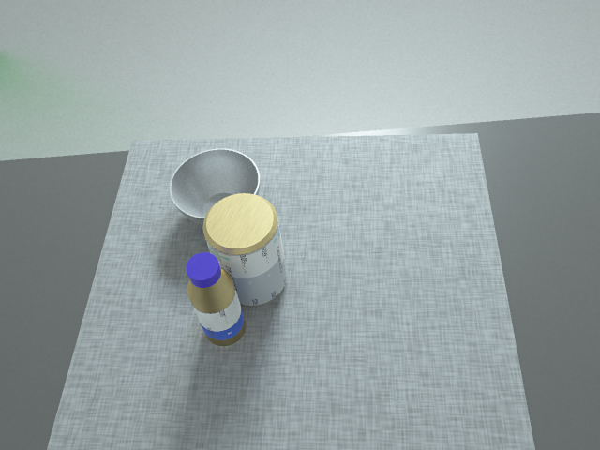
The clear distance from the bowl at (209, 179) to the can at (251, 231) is 2 centimeters.
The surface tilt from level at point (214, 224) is 0 degrees.
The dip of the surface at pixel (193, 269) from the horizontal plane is 0 degrees.
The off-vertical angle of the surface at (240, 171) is 29 degrees.
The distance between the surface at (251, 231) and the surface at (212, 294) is 7 centimeters.
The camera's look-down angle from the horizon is 54 degrees.
